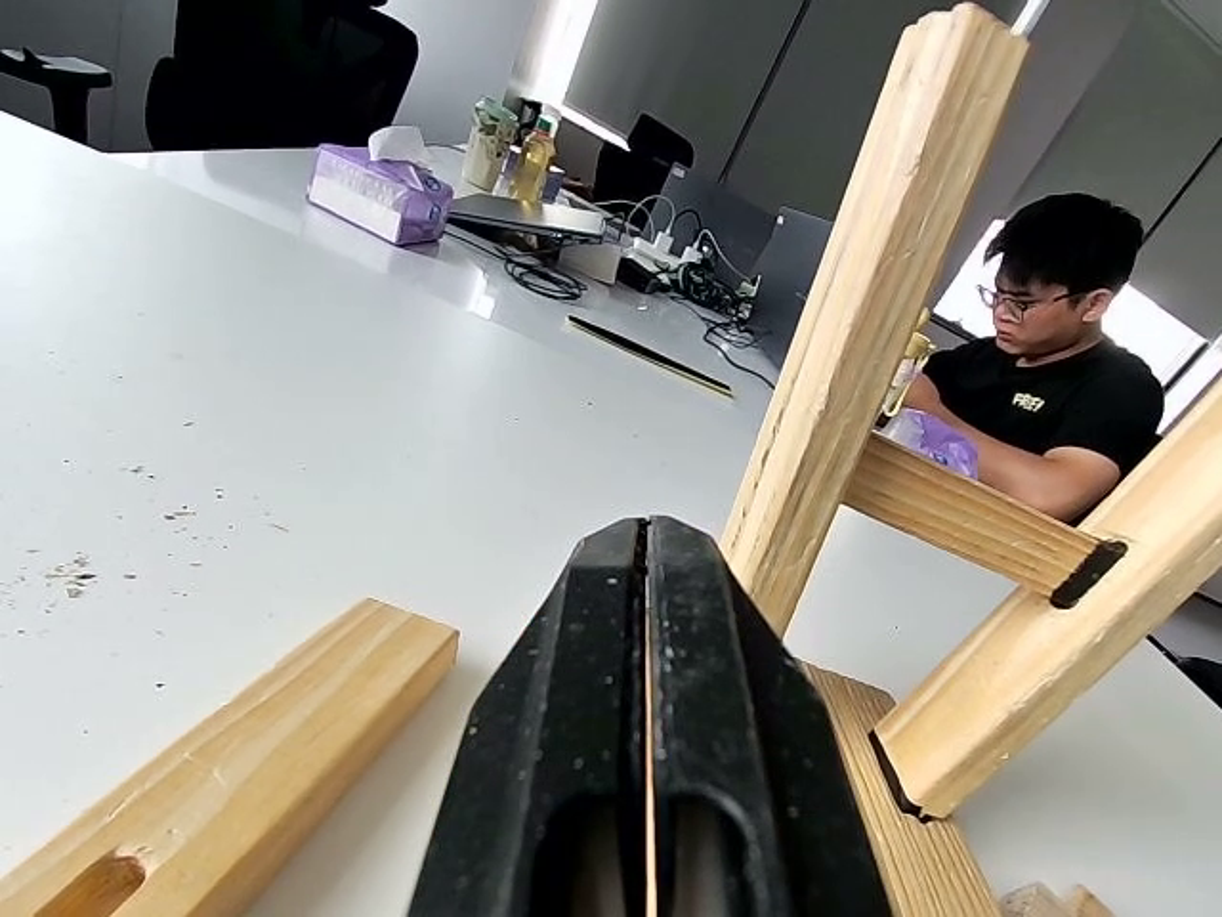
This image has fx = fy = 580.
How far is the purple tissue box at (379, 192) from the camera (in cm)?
56.4
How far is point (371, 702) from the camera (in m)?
0.162
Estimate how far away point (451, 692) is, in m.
0.201
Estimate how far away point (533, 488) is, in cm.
33.2
